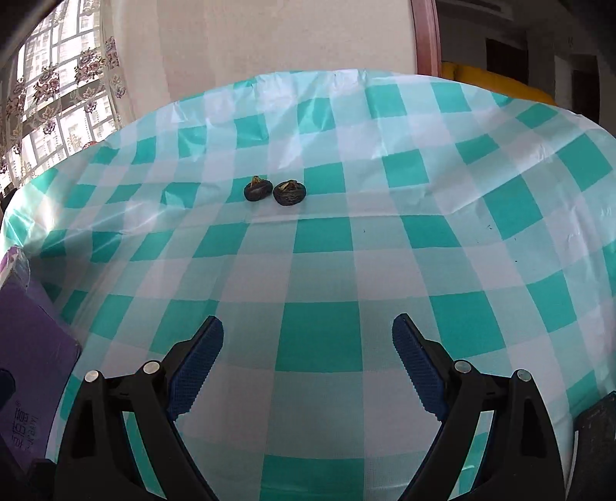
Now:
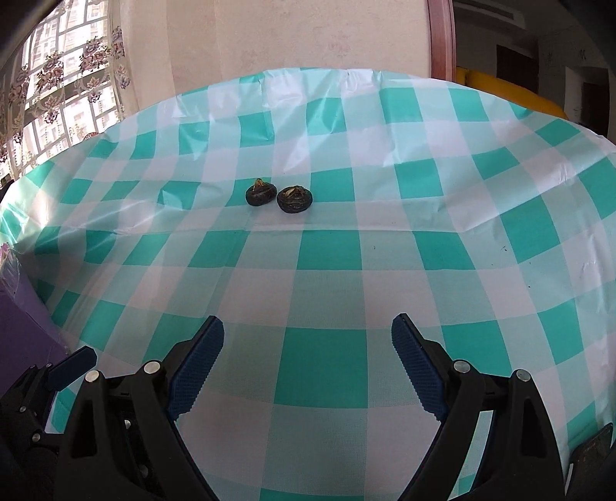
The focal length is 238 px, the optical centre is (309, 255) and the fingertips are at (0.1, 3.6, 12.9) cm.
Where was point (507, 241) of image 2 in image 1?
[491, 220]
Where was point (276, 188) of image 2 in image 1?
[272, 184]
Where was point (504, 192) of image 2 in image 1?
[486, 175]
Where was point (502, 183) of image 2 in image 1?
[484, 167]
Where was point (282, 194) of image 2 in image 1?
[278, 188]
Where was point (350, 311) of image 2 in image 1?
[344, 286]
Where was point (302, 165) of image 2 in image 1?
[295, 162]
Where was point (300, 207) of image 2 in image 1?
[295, 199]
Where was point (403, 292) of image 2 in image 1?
[392, 268]
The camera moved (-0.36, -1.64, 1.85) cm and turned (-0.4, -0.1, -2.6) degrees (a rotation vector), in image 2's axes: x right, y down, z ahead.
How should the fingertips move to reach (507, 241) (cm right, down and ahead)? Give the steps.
Same point in image 1: (491, 220)
Lens distortion: too large to triangulate
Depth by eye ≈ 18.3 cm
Right of the camera ≈ 20.5 cm
Down from the camera ≈ -1.5 cm
From the fingertips = (right, down, depth) - fingertips = (20.5, -1.5, 18.3) - (0.1, 3.6, 12.9) = (20.4, -5.1, 5.4) cm
Is that point where the fingertips would close? no
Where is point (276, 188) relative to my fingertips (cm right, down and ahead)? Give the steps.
Same point in image 1: (272, 184)
Lens distortion: small
With the camera's turn undone = (272, 184) rotated by (0.4, 0.1, 2.6) degrees = (276, 181)
Shift in y = 181 - 188 = -7 px, too small to triangulate
Depth by eye ≈ 29.2 cm
Right of the camera ≈ -4.3 cm
Down from the camera ≈ -8.5 cm
From the fingertips = (right, down, depth) - fingertips = (-4.3, -8.5, 29.2) - (0.1, 3.6, 12.9) = (-4.4, -12.1, 16.3) cm
Is that point where the fingertips would close? no
